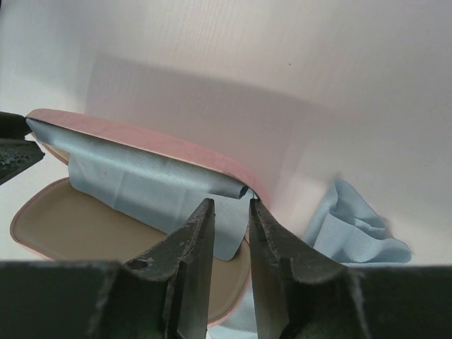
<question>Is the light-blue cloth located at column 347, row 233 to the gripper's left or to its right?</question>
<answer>Confirmed: right.</answer>
